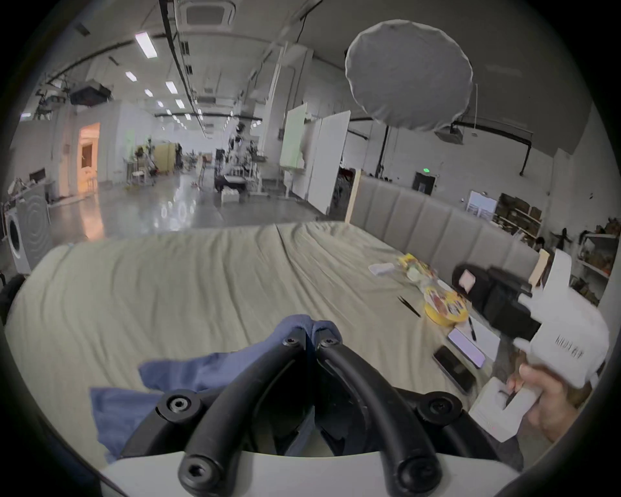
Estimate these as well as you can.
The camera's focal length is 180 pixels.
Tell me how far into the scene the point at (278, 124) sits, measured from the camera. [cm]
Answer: Roughly 487.0 cm.
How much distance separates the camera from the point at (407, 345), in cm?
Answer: 40.5 cm.
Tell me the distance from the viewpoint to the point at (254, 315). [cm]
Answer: That's 42.4 cm.
